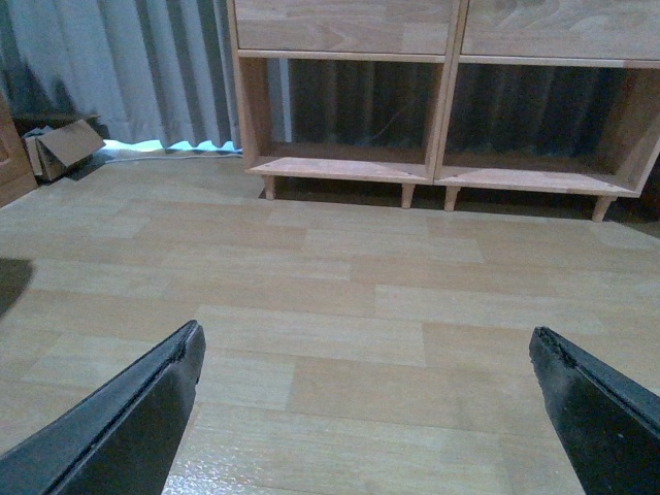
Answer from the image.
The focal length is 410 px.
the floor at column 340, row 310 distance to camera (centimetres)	90.7
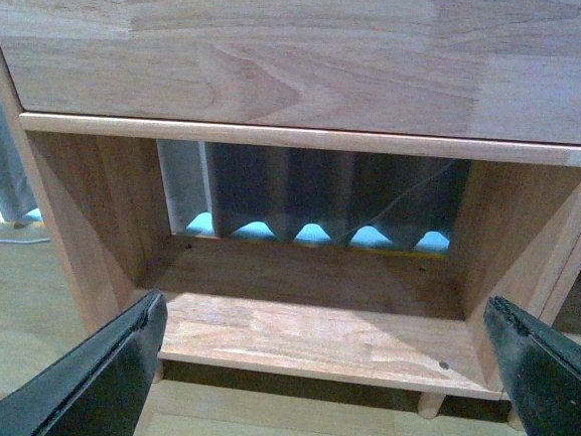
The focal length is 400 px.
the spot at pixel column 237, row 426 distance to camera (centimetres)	62.6
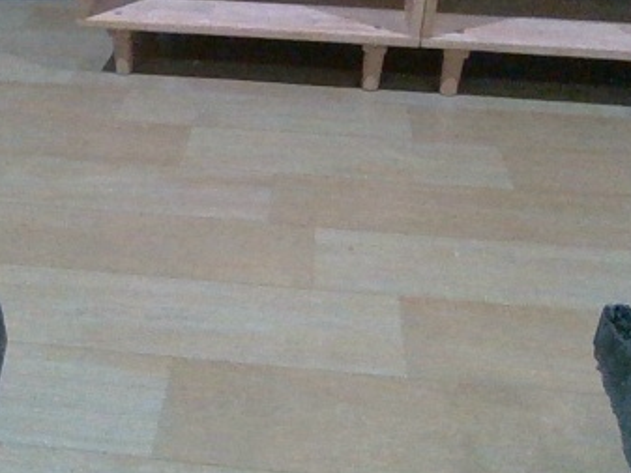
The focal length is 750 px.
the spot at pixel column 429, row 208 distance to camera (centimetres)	105.4
